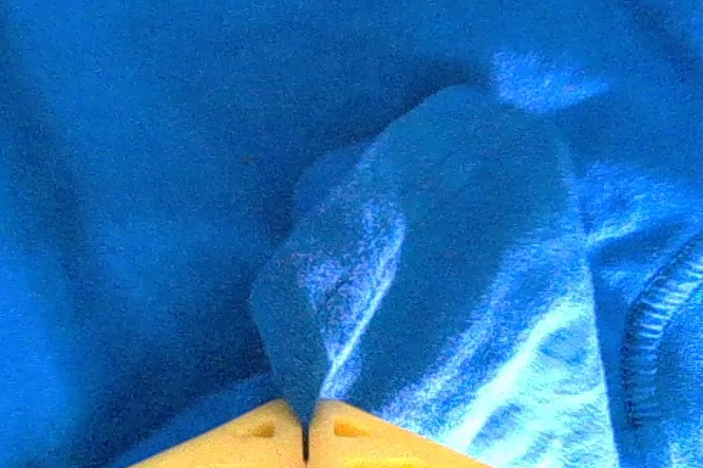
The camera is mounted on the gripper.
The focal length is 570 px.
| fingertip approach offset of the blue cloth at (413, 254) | 40 mm |
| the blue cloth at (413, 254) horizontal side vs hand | Right |
